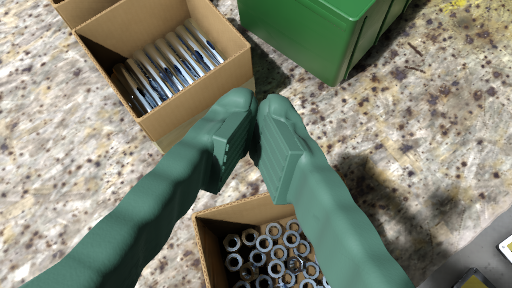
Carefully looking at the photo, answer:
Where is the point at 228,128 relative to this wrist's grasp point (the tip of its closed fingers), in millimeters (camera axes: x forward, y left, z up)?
(-35, 9, -4)

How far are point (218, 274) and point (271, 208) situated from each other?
0.069 meters

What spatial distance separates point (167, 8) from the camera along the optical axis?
38.9 centimetres

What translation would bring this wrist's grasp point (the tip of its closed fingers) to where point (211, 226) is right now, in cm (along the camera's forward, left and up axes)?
(14.8, 3.6, -7.9)

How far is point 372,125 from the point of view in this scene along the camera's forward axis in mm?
423

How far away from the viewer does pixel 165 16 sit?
0.395m

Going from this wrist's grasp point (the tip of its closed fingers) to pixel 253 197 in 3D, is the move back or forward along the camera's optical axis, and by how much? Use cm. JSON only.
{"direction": "forward", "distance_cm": 10.2}

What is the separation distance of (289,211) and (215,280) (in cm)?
10.4

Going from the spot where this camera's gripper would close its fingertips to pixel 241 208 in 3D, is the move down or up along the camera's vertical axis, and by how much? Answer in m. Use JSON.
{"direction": "down", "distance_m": 0.059}

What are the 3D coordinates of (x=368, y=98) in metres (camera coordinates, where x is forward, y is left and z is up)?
(0.435, -0.127, 0.051)

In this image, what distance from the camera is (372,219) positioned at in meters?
0.387

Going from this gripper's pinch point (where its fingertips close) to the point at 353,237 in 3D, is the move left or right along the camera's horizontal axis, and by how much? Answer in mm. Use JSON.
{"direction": "right", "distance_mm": 28}

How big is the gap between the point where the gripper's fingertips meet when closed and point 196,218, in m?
0.127

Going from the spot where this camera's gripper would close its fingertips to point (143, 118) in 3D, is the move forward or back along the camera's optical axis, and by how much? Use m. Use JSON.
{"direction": "forward", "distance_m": 0.129}

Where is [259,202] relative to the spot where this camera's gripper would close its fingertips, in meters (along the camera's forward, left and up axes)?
(0.115, -0.004, -0.054)

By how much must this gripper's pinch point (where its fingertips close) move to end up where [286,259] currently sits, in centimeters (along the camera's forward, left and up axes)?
(19.0, -3.0, -12.0)

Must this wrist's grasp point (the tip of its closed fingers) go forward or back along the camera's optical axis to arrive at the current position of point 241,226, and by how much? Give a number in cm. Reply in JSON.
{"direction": "forward", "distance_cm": 18.8}

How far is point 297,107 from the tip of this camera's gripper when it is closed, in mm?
265

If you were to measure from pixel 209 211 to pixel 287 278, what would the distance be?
0.448ft

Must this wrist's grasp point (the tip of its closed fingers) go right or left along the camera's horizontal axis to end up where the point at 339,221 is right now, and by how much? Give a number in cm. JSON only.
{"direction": "right", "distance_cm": 2.6}
